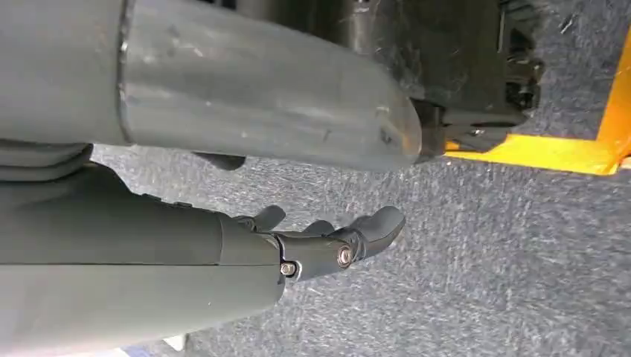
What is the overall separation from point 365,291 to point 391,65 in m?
0.733

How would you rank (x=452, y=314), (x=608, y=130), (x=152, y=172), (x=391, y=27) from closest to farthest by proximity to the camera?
(x=391, y=27), (x=608, y=130), (x=452, y=314), (x=152, y=172)

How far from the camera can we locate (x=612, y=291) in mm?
578

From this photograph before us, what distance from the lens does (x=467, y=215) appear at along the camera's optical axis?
702mm

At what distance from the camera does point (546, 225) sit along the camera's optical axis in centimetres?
62.5

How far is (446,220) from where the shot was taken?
725 millimetres

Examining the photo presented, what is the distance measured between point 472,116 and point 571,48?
0.501 m

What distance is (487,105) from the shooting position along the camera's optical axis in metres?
0.266

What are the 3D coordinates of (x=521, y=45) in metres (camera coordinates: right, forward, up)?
(0.195, 0.303, 0.128)

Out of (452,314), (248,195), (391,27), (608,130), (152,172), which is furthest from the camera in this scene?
(152,172)

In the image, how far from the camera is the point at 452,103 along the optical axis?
241mm

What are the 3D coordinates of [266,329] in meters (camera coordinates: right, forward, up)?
(-0.158, 1.025, -0.477)

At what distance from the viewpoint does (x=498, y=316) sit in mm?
677

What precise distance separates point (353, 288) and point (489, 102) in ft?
2.259

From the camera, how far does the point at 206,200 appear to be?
1166 millimetres

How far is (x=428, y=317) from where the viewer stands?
753 mm

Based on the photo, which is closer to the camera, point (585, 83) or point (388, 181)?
point (585, 83)

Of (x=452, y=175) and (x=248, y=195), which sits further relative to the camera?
(x=248, y=195)

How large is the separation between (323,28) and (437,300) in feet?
2.335

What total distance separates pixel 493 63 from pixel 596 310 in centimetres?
59.9

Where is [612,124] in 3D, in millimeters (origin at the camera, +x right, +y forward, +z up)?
(527, 569, 100)

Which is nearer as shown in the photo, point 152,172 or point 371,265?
point 371,265

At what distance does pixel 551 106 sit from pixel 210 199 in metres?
1.016
